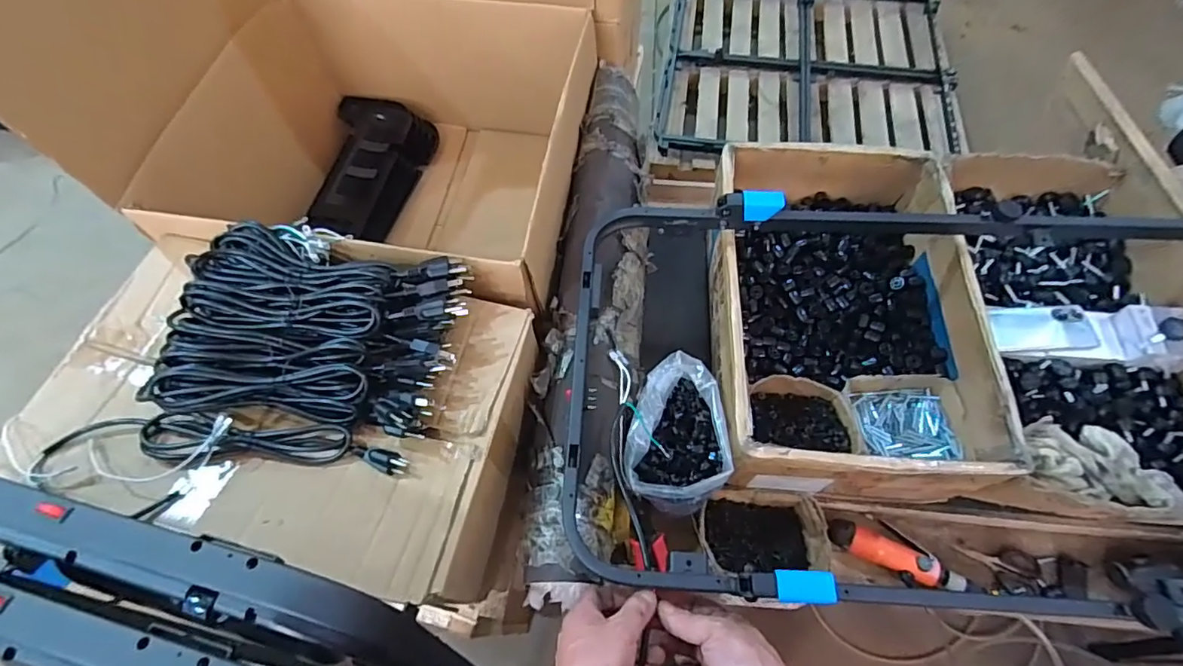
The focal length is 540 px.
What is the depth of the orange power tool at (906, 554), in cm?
77.0
